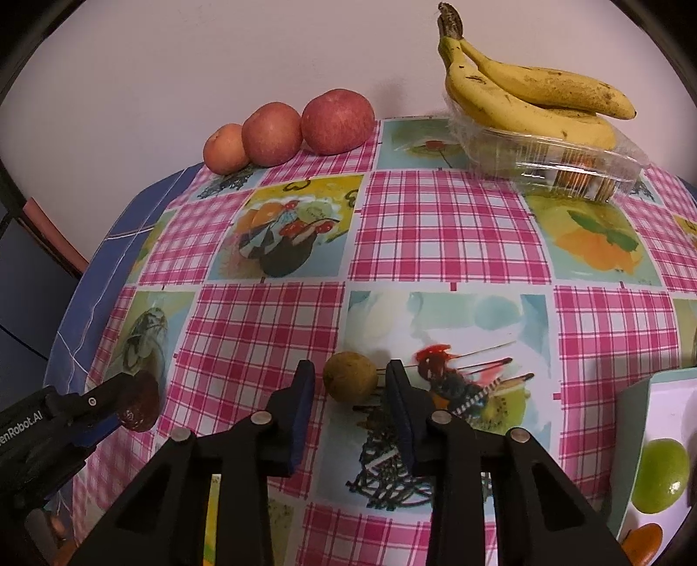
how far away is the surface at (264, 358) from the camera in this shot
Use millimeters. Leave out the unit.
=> 151
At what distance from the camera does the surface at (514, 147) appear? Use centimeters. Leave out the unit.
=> 13.7
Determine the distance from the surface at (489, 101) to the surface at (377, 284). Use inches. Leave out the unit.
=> 5.8
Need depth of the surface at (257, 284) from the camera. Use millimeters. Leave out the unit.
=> 180
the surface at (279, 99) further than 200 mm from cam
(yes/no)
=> Yes
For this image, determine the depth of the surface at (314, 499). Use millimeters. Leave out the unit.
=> 104
